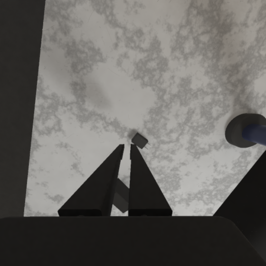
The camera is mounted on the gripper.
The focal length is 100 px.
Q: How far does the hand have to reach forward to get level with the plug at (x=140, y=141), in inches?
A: Roughly 2.7 in ahead of the tips.
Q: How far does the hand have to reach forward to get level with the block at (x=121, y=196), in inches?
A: Roughly 1.1 in ahead of the tips.
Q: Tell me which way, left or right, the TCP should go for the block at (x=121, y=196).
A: I'm going with left.
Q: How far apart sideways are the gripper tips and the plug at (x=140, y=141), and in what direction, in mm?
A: That's 28 mm right.
